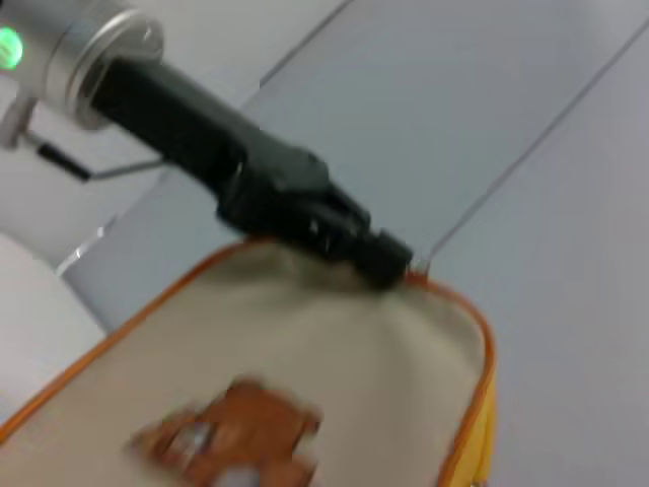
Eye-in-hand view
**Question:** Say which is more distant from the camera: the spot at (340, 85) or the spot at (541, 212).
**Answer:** the spot at (340, 85)

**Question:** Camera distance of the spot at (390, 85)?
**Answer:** about 792 mm

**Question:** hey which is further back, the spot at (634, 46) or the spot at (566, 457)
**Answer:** the spot at (634, 46)

